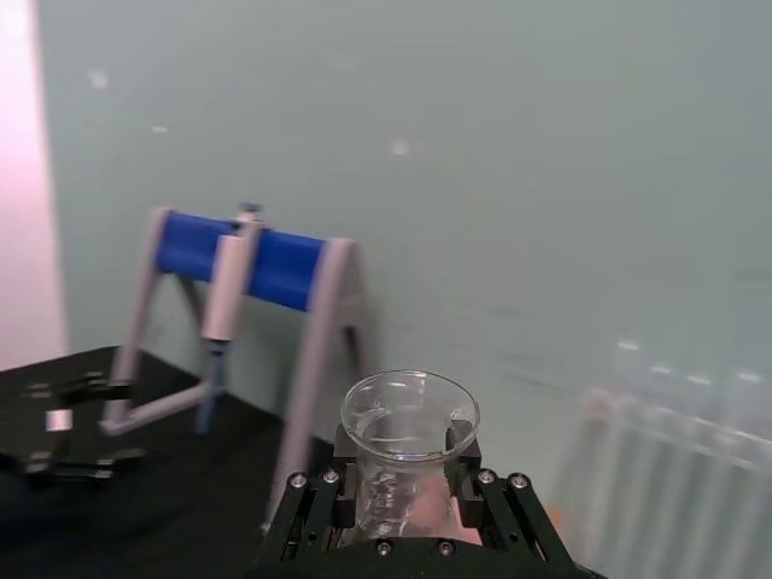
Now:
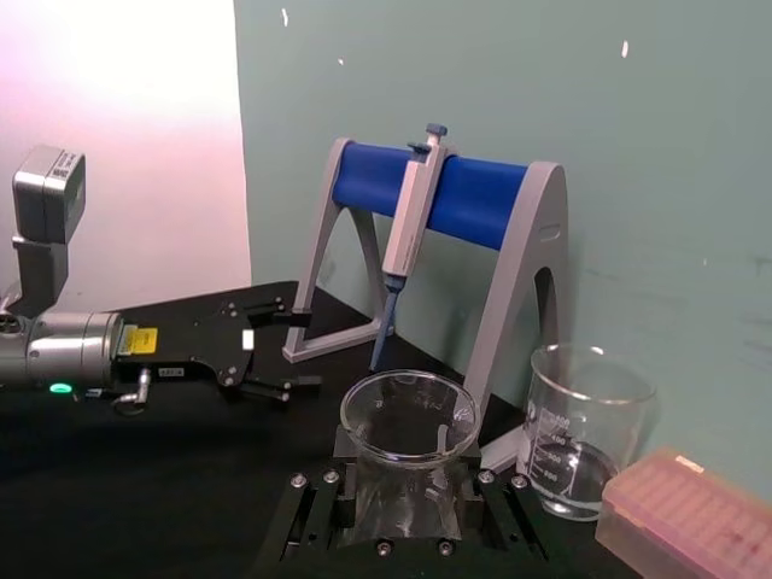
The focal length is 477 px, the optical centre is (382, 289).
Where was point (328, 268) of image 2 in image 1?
[155, 331]
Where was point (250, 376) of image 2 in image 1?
[60, 459]
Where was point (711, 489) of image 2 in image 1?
hidden
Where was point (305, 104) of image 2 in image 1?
[124, 167]
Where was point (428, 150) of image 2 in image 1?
[241, 225]
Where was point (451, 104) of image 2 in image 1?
[268, 179]
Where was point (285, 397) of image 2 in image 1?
[105, 474]
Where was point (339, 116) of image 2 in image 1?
[161, 182]
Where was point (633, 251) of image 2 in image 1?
[421, 306]
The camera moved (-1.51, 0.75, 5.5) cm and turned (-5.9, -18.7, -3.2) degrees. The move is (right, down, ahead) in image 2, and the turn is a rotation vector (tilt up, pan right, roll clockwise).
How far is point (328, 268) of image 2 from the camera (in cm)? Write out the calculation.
Same point in image 1: (155, 331)
Lens distortion: small
Without the rotation = (155, 331) rotated by (5.9, 18.7, 3.2) degrees = (325, 272)
Disparity in y = 272 - 268 = 4 px, too small to triangulate
Depth by eye ≈ 82.2 cm
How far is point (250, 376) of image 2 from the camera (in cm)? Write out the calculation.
Same point in image 1: (60, 459)
Lens distortion: small
Without the rotation = (60, 459) rotated by (5.9, 18.7, 3.2) degrees = (251, 374)
Disparity in y = 374 - 376 = -2 px, too small to triangulate
Depth by eye ≈ 35.3 cm
